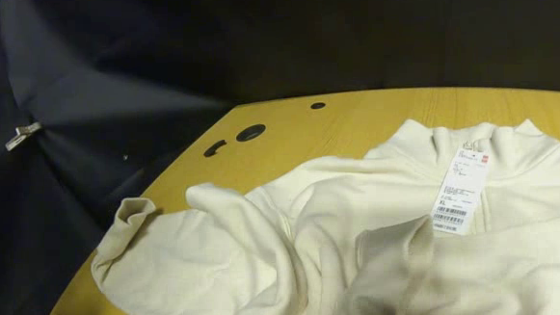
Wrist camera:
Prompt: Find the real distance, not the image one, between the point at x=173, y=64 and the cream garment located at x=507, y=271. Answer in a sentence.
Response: Measured in 3D, the distance from the point at x=173, y=64 to the cream garment located at x=507, y=271 is 61.4 cm.

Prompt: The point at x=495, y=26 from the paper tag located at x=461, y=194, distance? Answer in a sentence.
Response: The Euclidean distance from the point at x=495, y=26 to the paper tag located at x=461, y=194 measures 30.7 cm.

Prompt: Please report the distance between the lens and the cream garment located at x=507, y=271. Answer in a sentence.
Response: The photo places the cream garment located at x=507, y=271 at a depth of 14.5 cm.

